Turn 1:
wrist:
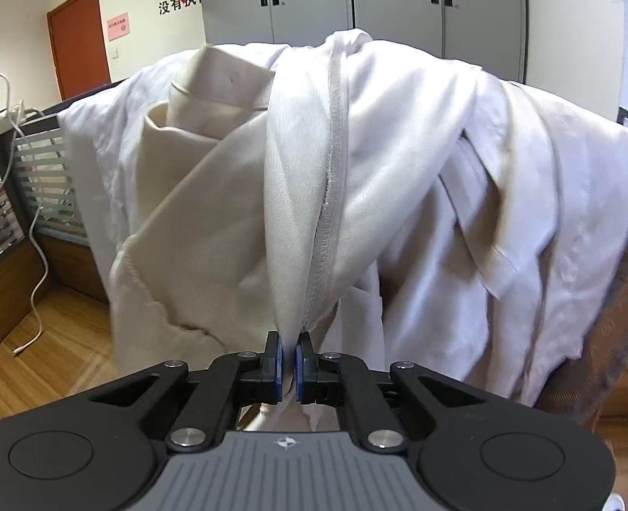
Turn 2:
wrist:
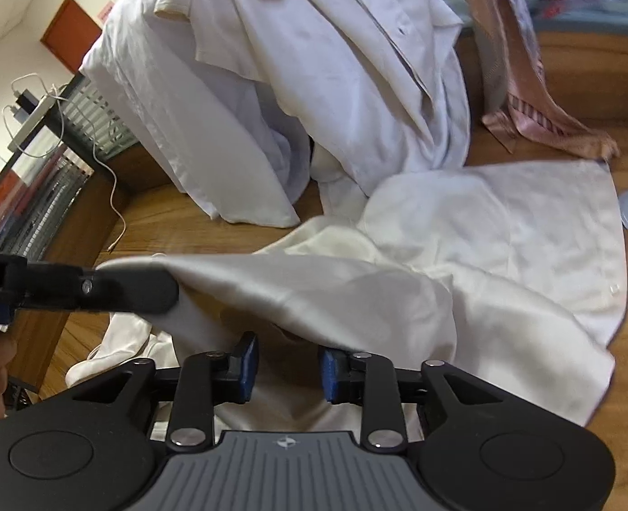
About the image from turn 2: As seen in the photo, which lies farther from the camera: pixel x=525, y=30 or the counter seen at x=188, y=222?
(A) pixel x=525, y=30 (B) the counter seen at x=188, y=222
(B)
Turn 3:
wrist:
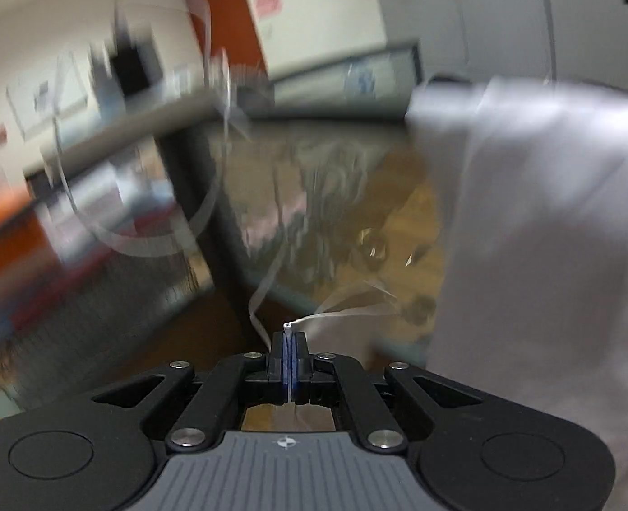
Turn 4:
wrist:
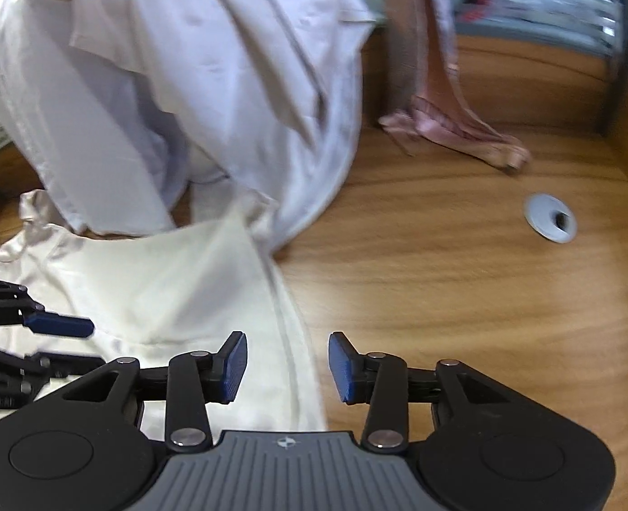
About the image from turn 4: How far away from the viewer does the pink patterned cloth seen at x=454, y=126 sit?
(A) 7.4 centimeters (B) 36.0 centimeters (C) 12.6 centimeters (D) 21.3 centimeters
(B)
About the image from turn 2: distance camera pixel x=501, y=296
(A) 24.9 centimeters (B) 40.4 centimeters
(A)
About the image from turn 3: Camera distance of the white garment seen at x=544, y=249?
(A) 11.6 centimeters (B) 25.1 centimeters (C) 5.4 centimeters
(A)
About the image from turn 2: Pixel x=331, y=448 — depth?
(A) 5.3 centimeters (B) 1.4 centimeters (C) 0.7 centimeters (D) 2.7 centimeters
(A)
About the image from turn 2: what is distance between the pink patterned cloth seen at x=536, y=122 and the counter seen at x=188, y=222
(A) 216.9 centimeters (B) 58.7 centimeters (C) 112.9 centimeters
(B)
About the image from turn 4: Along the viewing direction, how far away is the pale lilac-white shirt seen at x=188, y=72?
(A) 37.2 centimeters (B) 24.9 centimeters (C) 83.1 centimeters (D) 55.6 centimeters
(B)
